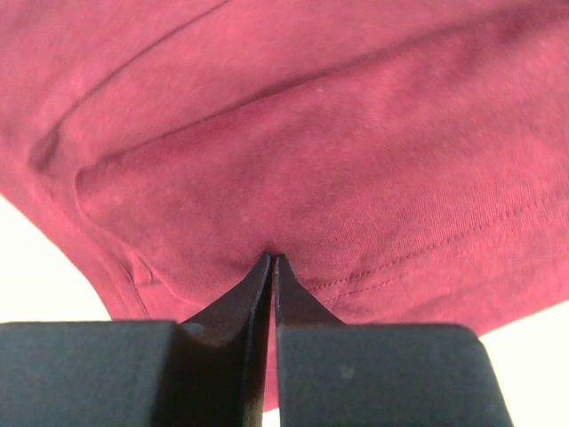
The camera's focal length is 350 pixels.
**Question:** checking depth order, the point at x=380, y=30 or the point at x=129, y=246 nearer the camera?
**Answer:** The point at x=380, y=30

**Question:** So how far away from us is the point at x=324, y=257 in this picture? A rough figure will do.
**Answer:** Around 15cm

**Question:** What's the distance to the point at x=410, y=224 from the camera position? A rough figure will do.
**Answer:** Around 14cm

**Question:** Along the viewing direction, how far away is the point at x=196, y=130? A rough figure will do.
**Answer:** Around 14cm

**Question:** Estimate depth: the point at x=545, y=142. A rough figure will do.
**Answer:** Around 13cm

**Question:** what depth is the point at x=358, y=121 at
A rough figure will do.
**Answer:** Around 13cm

